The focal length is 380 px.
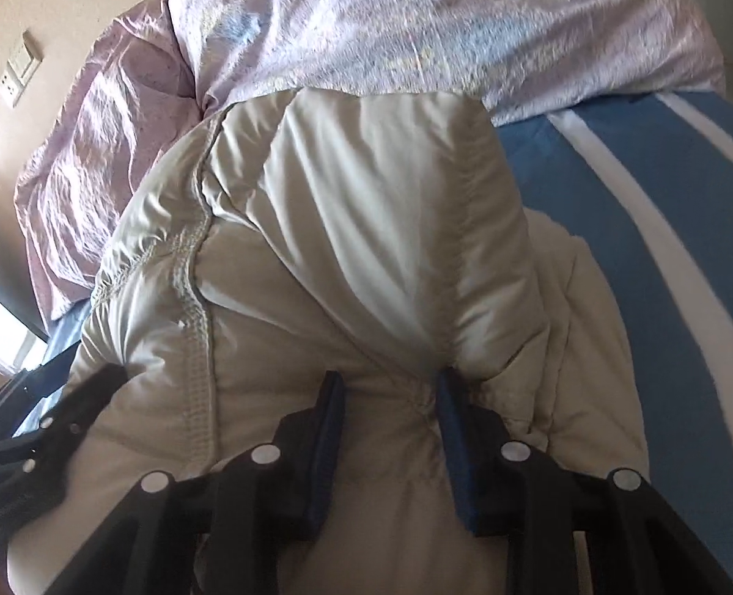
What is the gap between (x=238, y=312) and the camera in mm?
121

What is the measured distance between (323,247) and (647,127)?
30.5 centimetres

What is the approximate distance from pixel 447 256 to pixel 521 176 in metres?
0.197

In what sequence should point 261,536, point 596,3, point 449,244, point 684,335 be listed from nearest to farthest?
point 261,536, point 449,244, point 684,335, point 596,3

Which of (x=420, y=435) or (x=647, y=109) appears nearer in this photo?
(x=420, y=435)

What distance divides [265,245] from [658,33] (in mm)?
386

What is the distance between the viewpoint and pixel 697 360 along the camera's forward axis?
0.127m

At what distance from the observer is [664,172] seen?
0.196 metres

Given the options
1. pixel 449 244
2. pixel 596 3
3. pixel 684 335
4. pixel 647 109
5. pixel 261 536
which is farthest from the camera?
pixel 647 109

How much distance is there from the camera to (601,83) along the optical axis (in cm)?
25.1

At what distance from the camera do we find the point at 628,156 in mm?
220

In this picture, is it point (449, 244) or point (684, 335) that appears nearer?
point (449, 244)

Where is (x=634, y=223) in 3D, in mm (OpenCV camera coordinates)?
(166, -46, 187)

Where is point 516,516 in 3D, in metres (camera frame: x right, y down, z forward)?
(0.030, 0.045, 0.063)

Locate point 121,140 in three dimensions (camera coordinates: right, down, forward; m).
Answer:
(-0.327, -0.203, 0.385)

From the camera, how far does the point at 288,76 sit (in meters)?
0.301

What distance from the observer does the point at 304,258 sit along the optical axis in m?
0.116

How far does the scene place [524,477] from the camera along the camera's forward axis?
6.6cm

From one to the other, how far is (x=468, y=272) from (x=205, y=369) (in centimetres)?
9.0

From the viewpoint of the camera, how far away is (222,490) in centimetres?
6.6

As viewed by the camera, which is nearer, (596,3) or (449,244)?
(449,244)

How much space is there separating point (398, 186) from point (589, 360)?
84 mm

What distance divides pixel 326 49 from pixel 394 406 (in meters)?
0.306
